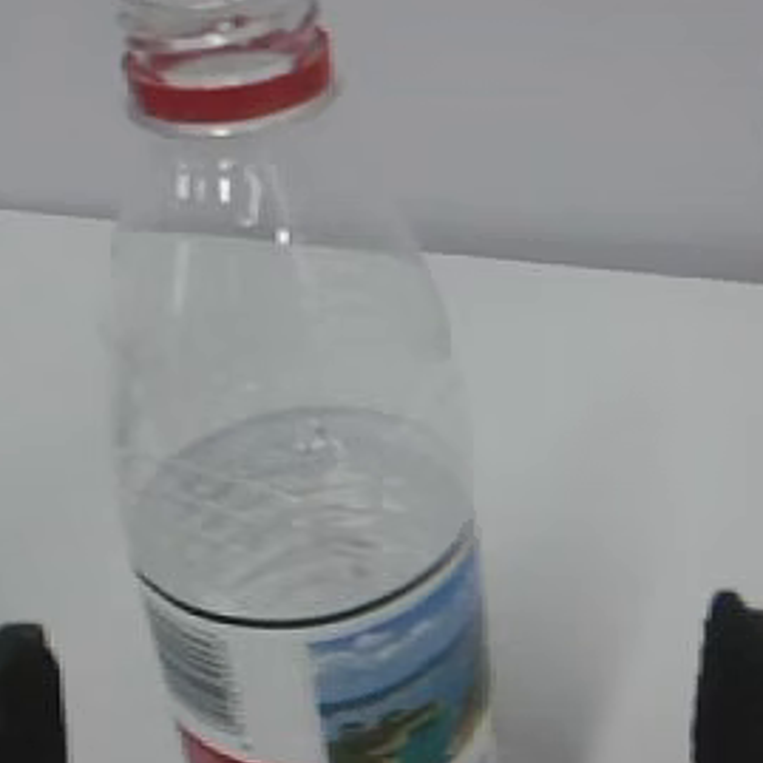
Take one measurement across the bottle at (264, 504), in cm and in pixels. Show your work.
Real size ≈ 6.0 cm
Opposite edges: (125, 518), (467, 484)
Apparent size = √((467 − 125)² + (518 − 484)²) = 344 px
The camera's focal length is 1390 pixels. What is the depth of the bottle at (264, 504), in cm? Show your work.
Distance from the camera = focal length × real size / apparent size = 1390 × 6.0 / 344 = 24.2 cm
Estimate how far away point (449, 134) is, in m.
0.588
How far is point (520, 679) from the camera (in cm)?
39.2
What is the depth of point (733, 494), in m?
0.452
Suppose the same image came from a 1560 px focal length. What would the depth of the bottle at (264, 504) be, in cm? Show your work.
Distance from the camera = focal length × real size / apparent size = 1560 × 6.0 / 344 = 27.2 cm
